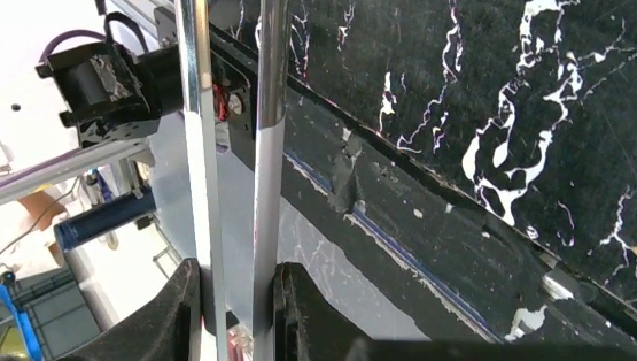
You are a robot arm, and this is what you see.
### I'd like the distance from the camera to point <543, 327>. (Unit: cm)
28 centimetres

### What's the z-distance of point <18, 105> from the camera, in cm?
39 centimetres

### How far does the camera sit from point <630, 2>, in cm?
19 centimetres

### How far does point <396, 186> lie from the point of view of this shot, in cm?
33 centimetres

